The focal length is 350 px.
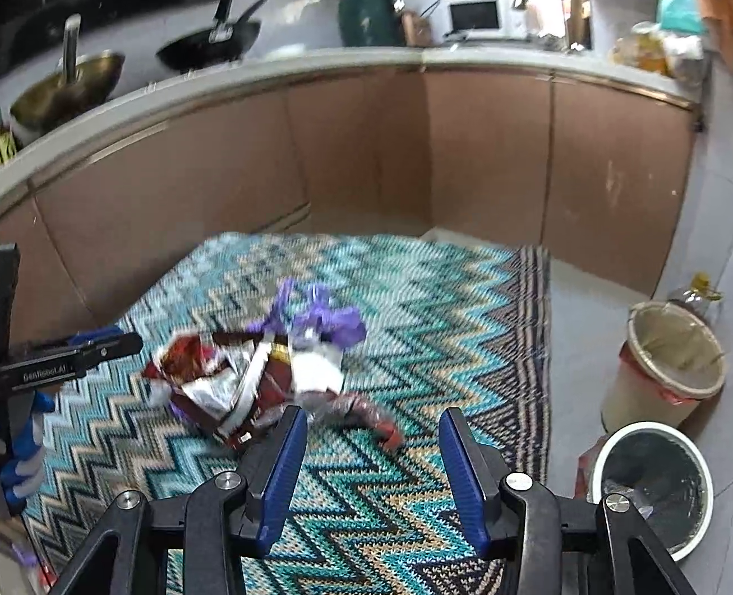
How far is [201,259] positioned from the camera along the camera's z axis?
56.9 cm

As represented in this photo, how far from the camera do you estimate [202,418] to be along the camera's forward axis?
0.803 feet

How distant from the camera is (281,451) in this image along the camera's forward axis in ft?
0.289

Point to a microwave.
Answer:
(476, 14)

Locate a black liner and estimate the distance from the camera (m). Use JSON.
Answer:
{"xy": [650, 488], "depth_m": 0.400}

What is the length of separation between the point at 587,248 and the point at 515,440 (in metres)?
1.016

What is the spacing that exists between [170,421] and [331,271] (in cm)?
28.0

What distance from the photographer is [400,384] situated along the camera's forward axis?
0.303 meters

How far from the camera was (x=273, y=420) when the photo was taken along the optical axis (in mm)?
264

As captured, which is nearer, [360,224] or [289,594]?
[289,594]

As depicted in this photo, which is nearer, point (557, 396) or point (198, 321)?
point (198, 321)

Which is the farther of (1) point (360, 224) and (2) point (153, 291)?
(1) point (360, 224)

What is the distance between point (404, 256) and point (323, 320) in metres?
0.195

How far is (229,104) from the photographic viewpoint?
1.935ft

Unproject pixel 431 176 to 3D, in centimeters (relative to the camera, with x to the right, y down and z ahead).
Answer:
(24.5, -46.5, 125.5)

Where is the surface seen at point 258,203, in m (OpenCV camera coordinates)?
(-0.243, -0.214, 0.735)

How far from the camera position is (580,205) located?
3.042 feet

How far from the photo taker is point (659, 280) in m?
0.836

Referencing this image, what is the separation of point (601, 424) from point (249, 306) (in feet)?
2.710
